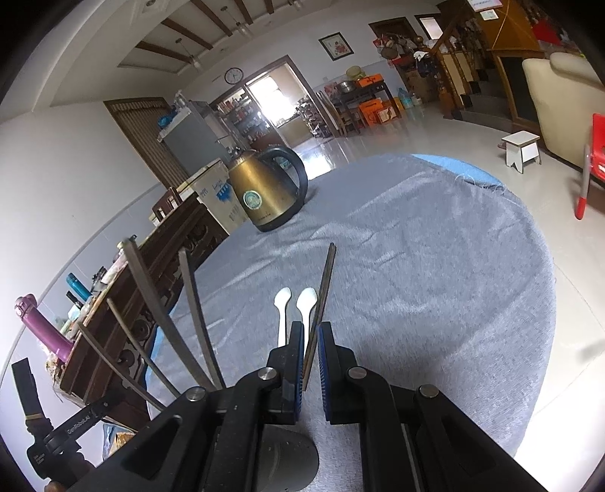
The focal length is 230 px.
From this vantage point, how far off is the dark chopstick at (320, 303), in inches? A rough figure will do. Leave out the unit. 13
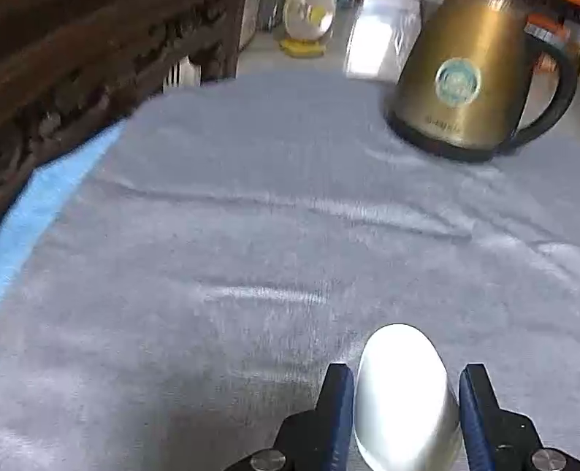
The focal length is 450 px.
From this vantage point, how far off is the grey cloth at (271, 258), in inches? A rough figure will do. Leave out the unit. 14
